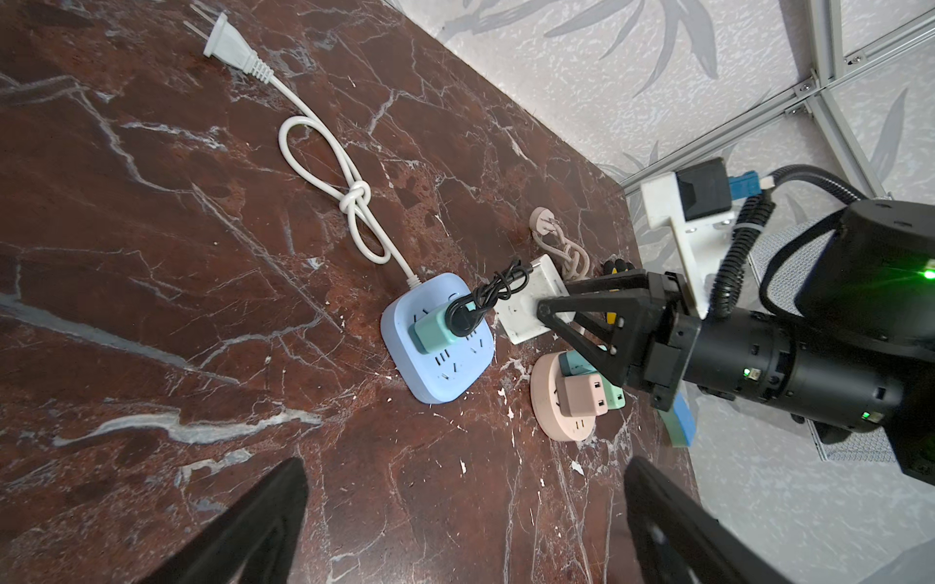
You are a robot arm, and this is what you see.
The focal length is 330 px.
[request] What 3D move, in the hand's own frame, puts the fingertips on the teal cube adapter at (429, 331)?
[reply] left 2.7 cm / down 5.2 cm / forward 14.9 cm
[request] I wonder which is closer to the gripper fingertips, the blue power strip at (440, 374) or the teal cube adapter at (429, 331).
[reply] the teal cube adapter
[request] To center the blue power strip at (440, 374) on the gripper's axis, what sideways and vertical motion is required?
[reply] left 2.1 cm / down 10.1 cm
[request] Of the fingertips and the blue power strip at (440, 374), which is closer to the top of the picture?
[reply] the blue power strip at (440, 374)
